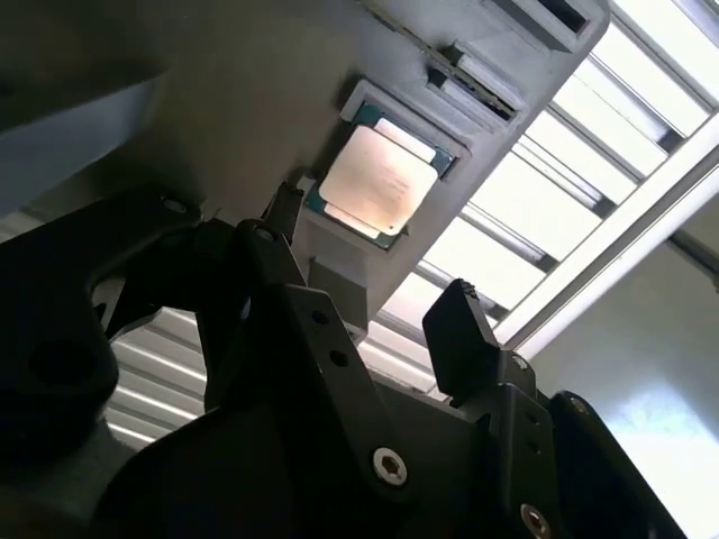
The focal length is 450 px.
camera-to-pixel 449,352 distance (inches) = 5.4
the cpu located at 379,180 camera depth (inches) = 7.6
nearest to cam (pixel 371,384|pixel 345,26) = pixel 371,384
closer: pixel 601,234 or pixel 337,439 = pixel 337,439
